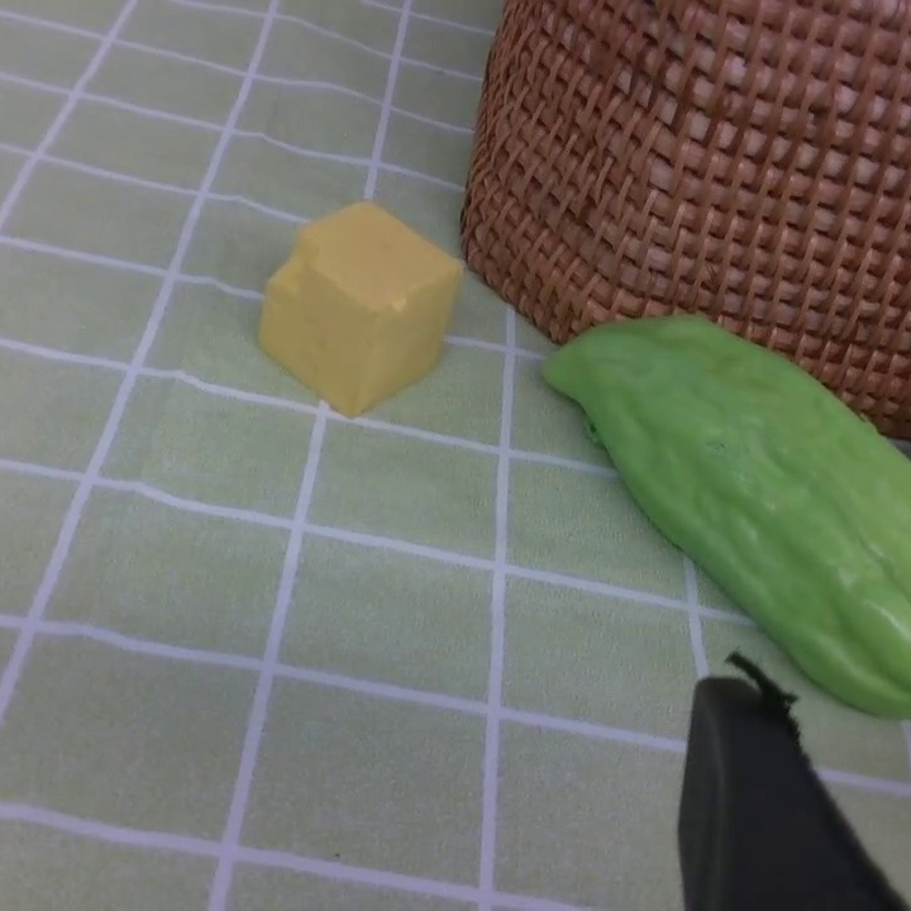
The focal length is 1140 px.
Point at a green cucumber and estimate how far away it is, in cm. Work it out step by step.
Pixel: (790, 519)
Endpoints: (712, 579), (865, 421)
Size in the image = √((865 - 712)² + (579 - 421)²) = 220 px
Actual size ≈ 5.1 cm
Depth = focal length × actual size / size in the image = 1140 × 5.1 / 220 = 26.4 cm
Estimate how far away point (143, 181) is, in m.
0.349
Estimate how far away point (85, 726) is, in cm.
22.1
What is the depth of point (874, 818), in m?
0.249
